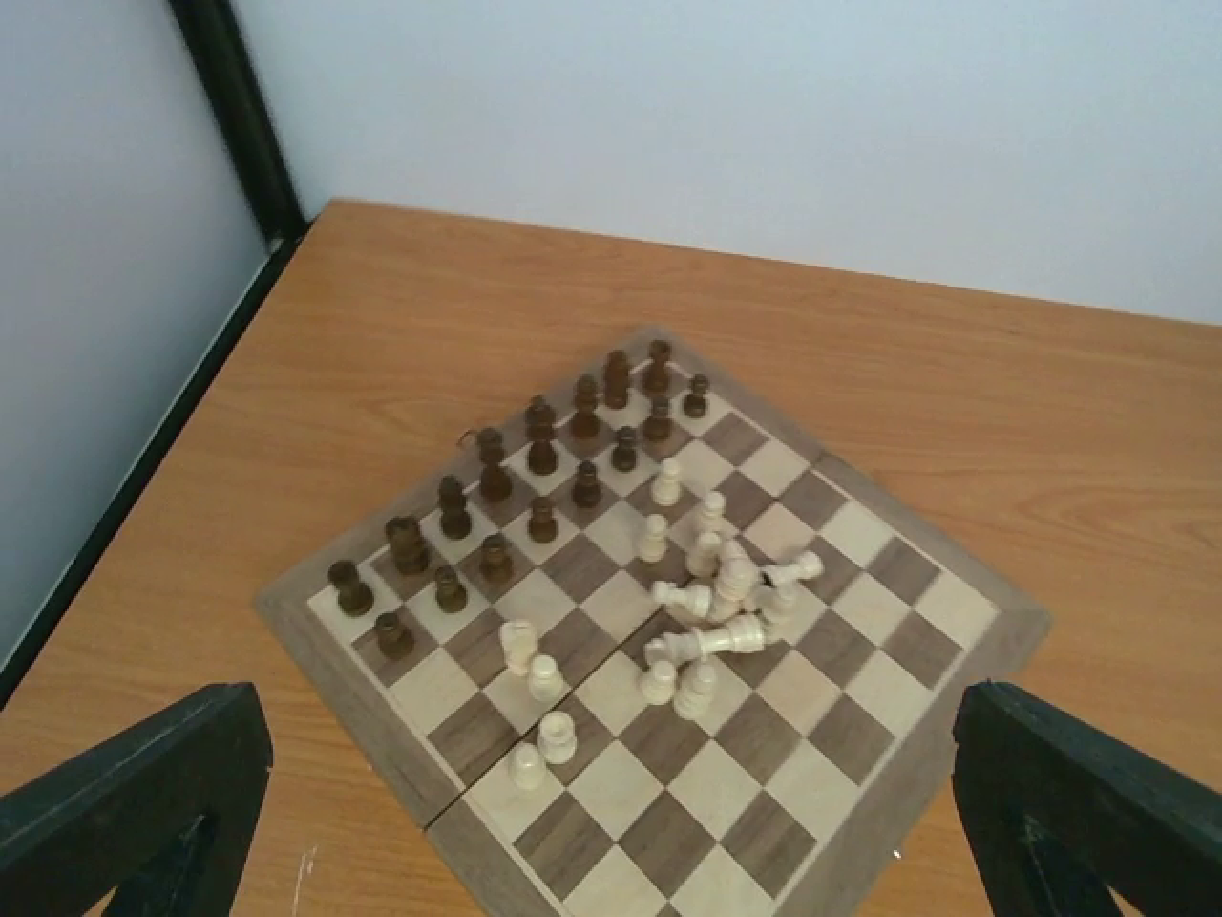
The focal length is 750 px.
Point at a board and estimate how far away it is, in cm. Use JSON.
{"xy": [774, 803], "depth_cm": 31.9}
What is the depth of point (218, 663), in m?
0.37
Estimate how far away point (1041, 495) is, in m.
0.45
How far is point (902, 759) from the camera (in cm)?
33.2
